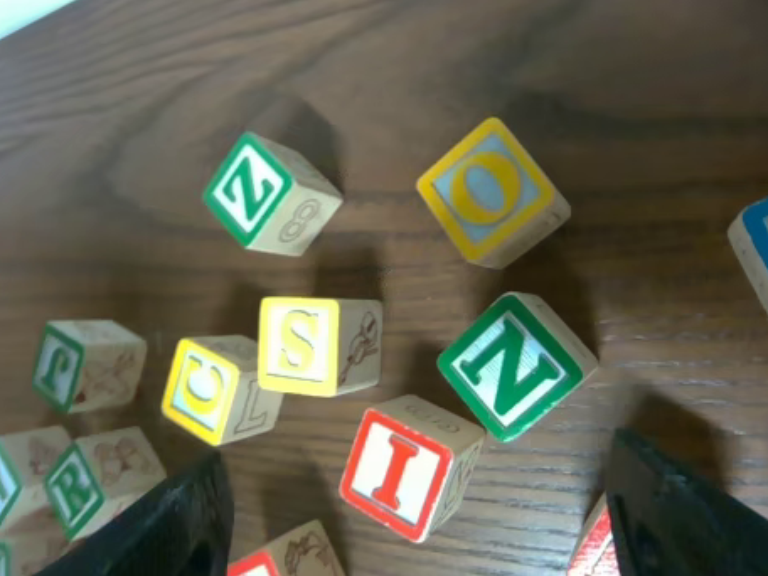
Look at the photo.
Is the yellow-topped cube at (317,332)'s center x pixel coordinate less than the green block at (512,371)'s?
Answer: yes
Suppose a coordinate system puts the yellow-topped cube at (317,332) at a lower x than the green block at (512,371). Toward which image side, right or left, does x increase?
Answer: right
